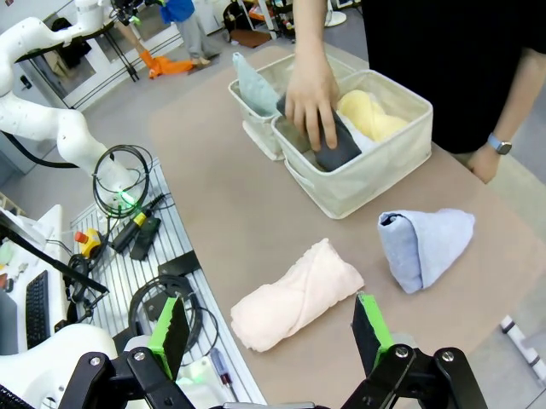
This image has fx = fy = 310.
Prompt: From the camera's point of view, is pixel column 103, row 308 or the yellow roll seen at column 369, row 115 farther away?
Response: pixel column 103, row 308

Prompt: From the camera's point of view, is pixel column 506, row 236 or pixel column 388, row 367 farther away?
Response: pixel column 506, row 236

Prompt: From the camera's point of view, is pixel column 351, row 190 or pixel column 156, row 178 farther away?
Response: pixel column 156, row 178

